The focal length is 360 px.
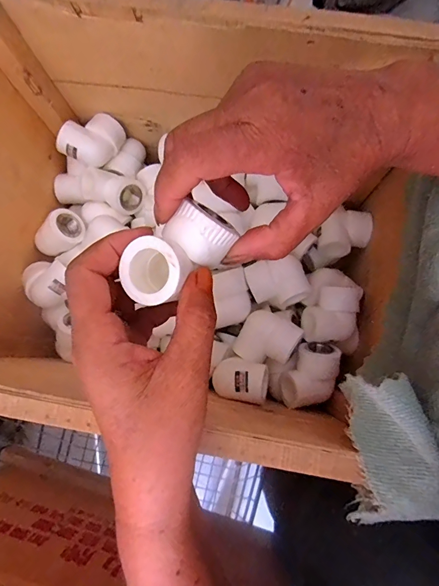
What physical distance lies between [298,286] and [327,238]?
8.2 centimetres

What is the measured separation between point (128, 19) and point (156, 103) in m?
0.11

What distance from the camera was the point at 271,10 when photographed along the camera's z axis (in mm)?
265

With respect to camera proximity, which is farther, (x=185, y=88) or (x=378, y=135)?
(x=185, y=88)

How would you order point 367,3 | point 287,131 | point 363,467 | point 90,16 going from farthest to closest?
point 367,3
point 90,16
point 363,467
point 287,131

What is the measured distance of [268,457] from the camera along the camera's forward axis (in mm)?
215

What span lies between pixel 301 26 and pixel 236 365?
276mm

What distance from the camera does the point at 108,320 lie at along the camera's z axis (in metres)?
0.17

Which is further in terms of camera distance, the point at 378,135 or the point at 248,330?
the point at 248,330

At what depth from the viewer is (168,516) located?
0.562ft

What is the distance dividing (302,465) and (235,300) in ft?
0.63

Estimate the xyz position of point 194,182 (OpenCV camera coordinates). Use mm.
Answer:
(-12, -53, 174)

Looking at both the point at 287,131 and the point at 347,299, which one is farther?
the point at 347,299

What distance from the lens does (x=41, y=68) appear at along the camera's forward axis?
0.35 metres

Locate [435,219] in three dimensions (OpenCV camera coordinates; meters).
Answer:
(0.143, -0.048, 0.241)

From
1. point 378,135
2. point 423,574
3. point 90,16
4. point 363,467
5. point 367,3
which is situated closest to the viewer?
point 378,135

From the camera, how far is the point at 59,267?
37.8 centimetres

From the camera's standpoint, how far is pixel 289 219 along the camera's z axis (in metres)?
0.19

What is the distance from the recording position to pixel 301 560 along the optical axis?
339 mm

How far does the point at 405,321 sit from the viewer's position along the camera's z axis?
0.868 feet

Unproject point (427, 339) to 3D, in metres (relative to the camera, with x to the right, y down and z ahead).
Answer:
(0.134, 0.030, 0.234)

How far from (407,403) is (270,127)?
0.16 meters

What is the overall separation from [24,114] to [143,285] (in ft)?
0.98
